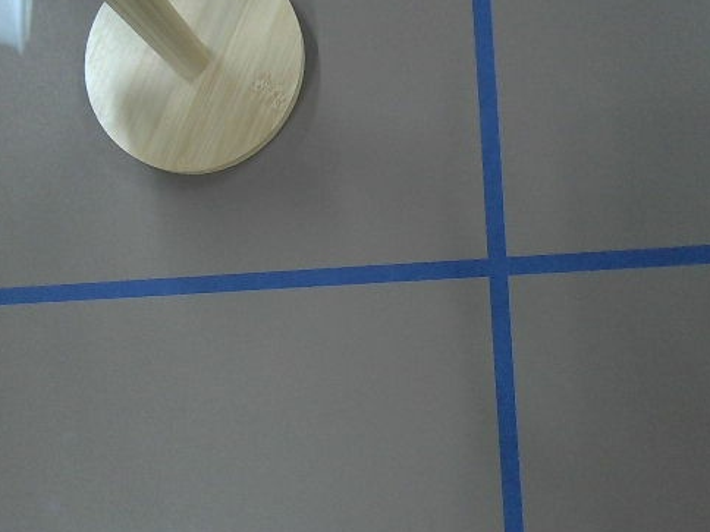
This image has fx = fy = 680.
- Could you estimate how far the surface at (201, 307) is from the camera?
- approximately 39 cm
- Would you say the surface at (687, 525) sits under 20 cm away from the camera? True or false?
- false
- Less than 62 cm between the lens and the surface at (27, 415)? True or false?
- true
